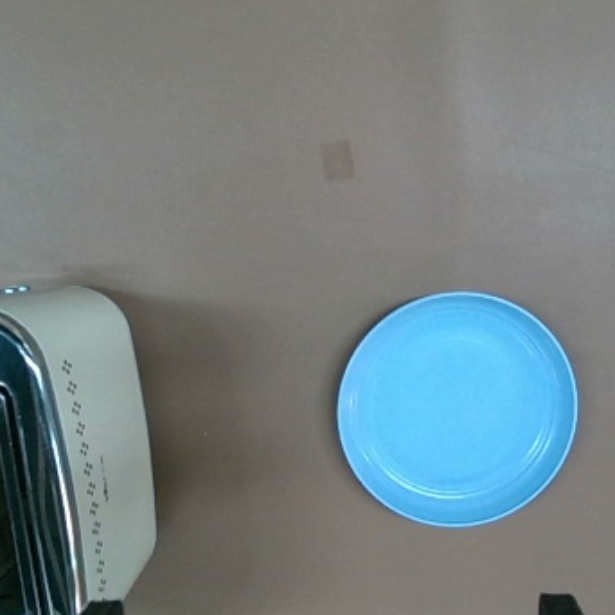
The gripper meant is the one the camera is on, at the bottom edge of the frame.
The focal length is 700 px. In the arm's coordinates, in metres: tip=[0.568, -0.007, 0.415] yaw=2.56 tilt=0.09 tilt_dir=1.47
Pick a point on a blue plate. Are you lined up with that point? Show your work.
Blue plate: pixel (457, 391)
Where the gripper would land: (348, 339)
Gap right in the picture ≈ 0.090 m
Gap up in the picture ≈ -0.045 m
Picture right, in the arm's axes = (cos(yaw), sin(yaw)) = (cos(2.56), sin(2.56)) = (-0.836, 0.549)
Picture up, in the arm's axes = (-sin(yaw), cos(yaw)) = (-0.549, -0.836)
Move = gap right × picture right + gap up × picture up = 0.090 × (-0.836, 0.549) + (-0.045) × (-0.549, -0.836) = (-0.051, 0.087) m
New position = tip + move = (0.568, -0.007) + (-0.051, 0.087) = (0.517, 0.080) m
Length of the move = √((-0.051)² + 0.087²) = 0.101 m
Lined up (within 0.02 m)? 0.101 ≥ 0.02, so no
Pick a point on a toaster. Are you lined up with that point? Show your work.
Toaster: pixel (6, 387)
Where the gripper would land: (348, 339)
Gap right in the picture ≈ -0.192 m
Gap up in the picture ≈ 0.006 m (measured in the arm's xy plane; from this camera angle, the point appears below the landing spot)
Picture right, in the arm's axes = (cos(yaw), sin(yaw)) = (cos(2.56), sin(2.56)) = (-0.836, 0.549)
Picture up, in the arm's axes = (-sin(yaw), cos(yaw)) = (-0.549, -0.836)
Move = gap right × picture right + gap up × picture up = -0.192 × (-0.836, 0.549) + 0.006 × (-0.549, -0.836) = (0.157, -0.110) m
New position = tip + move = (0.568, -0.007) + (0.157, -0.110) = (0.725, -0.117) m
Length of the move = √(0.157² + (-0.110)²) = 0.192 m
Lined up (within 0.02 m)? 0.192 ≥ 0.02, so no
